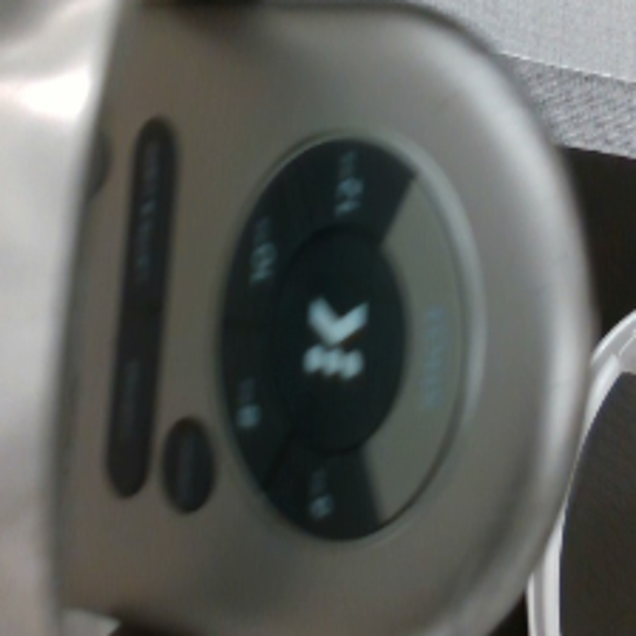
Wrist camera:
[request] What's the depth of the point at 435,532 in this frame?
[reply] 164 millimeters.
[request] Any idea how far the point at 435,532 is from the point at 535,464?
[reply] 25 millimeters.
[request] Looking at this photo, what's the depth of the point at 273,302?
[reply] 172 millimeters.
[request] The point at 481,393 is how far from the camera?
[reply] 162 millimeters.
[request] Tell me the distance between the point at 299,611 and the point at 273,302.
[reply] 52 millimeters.
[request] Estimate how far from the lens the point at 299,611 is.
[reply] 173 millimeters.
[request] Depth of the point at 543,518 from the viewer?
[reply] 160 millimeters.
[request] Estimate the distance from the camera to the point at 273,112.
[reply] 175 millimeters.
